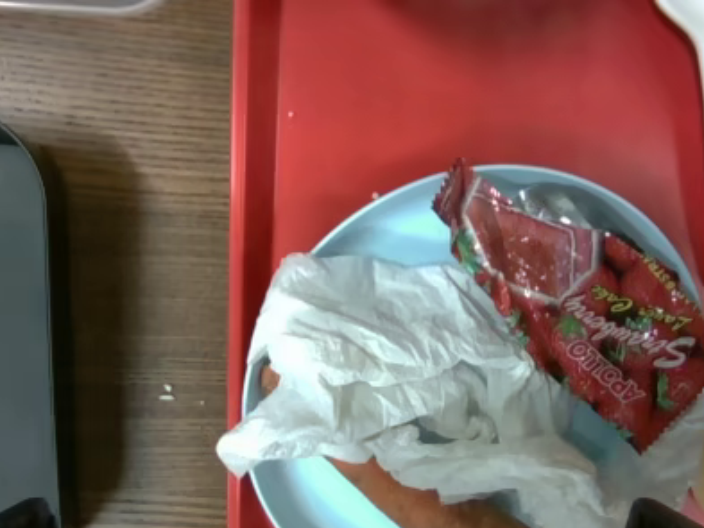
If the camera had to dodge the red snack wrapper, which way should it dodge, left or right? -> Left
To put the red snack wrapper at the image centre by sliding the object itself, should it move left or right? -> Left
